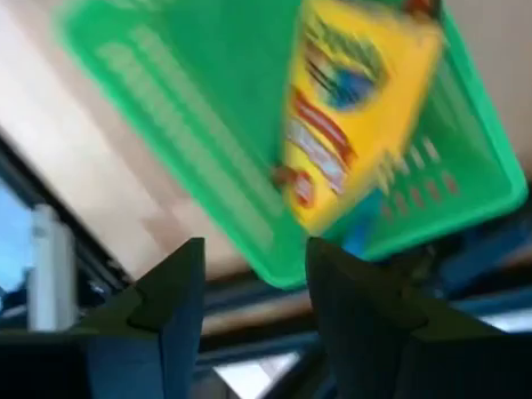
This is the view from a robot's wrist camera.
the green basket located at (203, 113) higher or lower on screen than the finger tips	higher
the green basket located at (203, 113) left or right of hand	left
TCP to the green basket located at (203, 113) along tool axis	9 centimeters
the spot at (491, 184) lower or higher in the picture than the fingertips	higher
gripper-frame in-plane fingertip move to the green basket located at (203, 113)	2 centimeters to the left, 3 centimeters up
